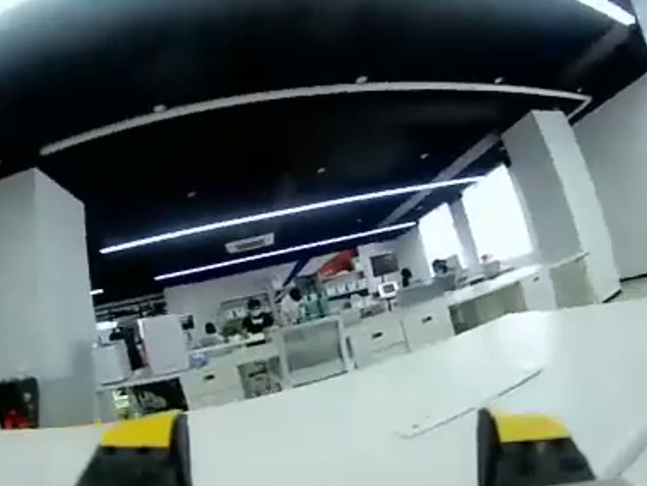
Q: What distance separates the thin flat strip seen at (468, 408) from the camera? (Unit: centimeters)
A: 51.1cm
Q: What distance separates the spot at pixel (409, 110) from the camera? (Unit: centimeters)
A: 357.0cm
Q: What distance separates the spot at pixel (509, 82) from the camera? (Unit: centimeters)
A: 334.3cm
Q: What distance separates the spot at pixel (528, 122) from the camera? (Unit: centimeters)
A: 402.1cm
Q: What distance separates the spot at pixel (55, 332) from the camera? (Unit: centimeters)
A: 214.3cm
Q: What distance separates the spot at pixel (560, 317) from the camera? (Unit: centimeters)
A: 89.4cm
